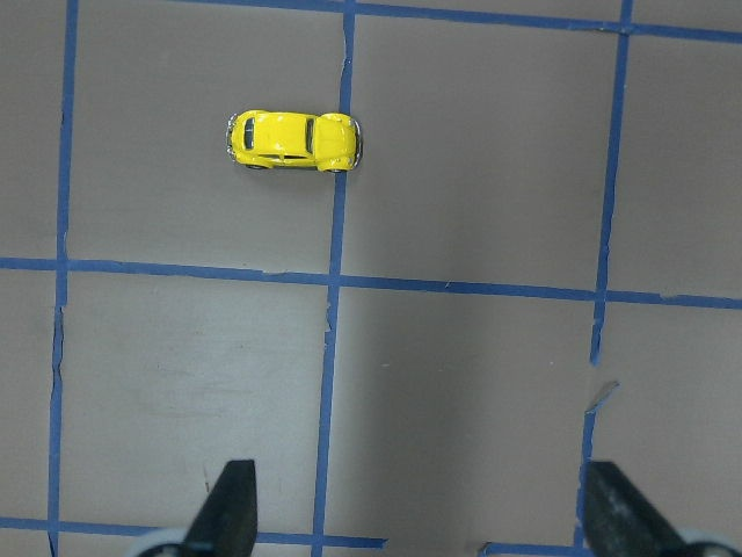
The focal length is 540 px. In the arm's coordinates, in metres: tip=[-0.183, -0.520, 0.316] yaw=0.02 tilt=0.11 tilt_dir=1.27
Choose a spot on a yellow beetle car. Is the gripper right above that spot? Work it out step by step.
Yellow beetle car: pixel (263, 139)
Where the gripper would land: (379, 341)
Error right in the image ≈ -0.092 m
Error up in the image ≈ 0.172 m
Image right, in the arm's axes = (cos(yaw), sin(yaw)) = (cos(0.02), sin(0.02)) = (1.000, 0.020)
Image up, in the arm's axes = (-sin(yaw), cos(yaw)) = (-0.020, 1.000)
Move = error right · image right + error up · image up = -0.092 · (1.000, 0.020) + 0.172 · (-0.020, 1.000) = (-0.095, 0.170) m
Goal = tip + move = (-0.183, -0.520) + (-0.095, 0.170) = (-0.278, -0.350) m
Distance to move = √((-0.095)² + 0.170²) = 0.195 m
Lined up (within 0.02 m)? 0.195 ≥ 0.02, so no
